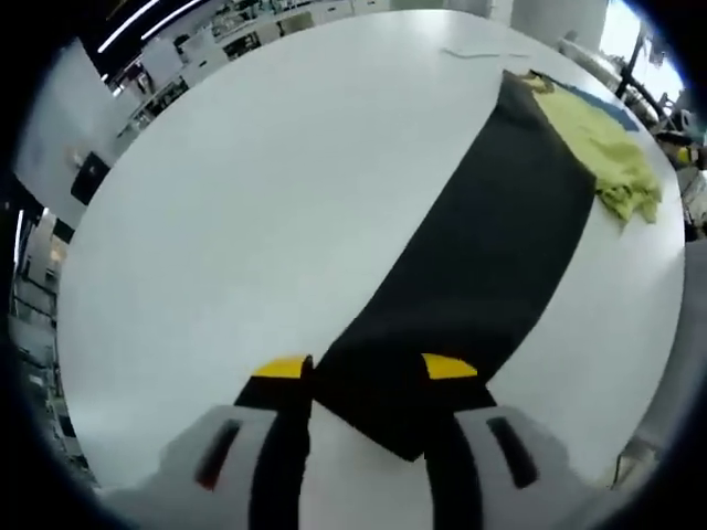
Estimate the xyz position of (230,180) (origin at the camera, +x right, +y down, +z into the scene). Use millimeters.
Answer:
(-147, -88, 217)

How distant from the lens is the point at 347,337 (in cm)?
13.8

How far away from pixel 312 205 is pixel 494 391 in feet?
0.627

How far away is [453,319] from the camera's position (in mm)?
131

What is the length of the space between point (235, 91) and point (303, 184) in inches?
14.35

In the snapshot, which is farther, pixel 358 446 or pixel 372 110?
pixel 372 110

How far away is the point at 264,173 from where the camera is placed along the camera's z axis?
208 millimetres

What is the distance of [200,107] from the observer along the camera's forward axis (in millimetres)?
342

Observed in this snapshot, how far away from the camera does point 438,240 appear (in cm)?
15.3

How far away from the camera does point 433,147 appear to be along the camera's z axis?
0.186 metres

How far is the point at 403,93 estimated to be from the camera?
22.4 centimetres

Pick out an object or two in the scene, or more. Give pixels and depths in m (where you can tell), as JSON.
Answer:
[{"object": "dark cloth strip", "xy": [475, 265], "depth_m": 0.143}, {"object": "yellow garment", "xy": [609, 149]}, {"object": "blue panel", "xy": [615, 112]}]

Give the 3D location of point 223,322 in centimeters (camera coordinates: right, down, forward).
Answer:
(-11.0, 5.0, 15.6)

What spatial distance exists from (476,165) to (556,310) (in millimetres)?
134

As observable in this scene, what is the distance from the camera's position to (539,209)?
15.0 centimetres

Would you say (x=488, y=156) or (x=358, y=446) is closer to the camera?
(x=358, y=446)

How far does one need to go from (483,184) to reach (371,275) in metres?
0.115

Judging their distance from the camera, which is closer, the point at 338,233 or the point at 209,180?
the point at 338,233
